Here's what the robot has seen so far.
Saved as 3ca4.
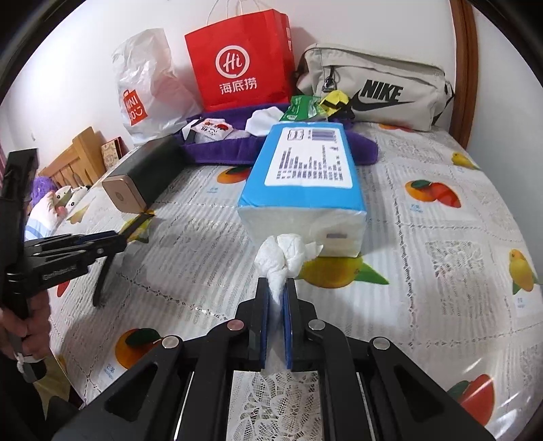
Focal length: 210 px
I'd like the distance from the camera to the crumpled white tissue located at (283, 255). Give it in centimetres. roughly 13.2 cm
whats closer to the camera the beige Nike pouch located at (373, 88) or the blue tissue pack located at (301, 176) the blue tissue pack
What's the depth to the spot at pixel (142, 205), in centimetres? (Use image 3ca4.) roughly 24.4 cm
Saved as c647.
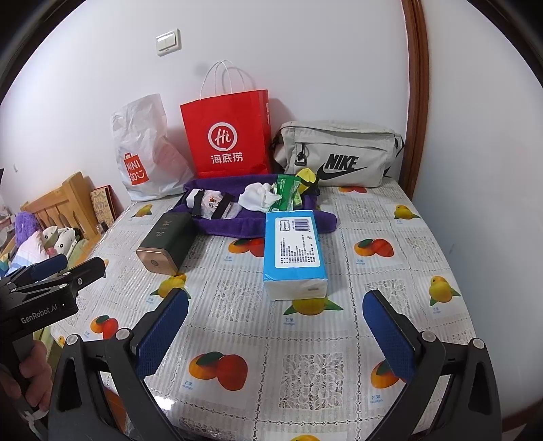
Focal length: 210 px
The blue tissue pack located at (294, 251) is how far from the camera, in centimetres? roughly 31.1 cm
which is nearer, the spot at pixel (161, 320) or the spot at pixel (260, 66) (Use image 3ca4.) the spot at pixel (161, 320)
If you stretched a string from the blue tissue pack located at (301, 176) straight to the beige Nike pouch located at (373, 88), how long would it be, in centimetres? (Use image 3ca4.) roughly 34.9 cm
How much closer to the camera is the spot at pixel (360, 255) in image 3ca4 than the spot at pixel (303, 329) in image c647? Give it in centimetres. 10.6 cm
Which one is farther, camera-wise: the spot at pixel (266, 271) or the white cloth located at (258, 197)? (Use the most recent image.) the white cloth located at (258, 197)
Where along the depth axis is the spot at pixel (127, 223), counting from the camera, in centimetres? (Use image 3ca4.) roughly 24.5 cm
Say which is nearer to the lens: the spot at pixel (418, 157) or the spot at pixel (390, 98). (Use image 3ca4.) the spot at pixel (418, 157)
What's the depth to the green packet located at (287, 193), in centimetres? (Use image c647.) roughly 44.5 cm
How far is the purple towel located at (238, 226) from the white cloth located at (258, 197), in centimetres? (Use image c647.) roughly 10.2 cm
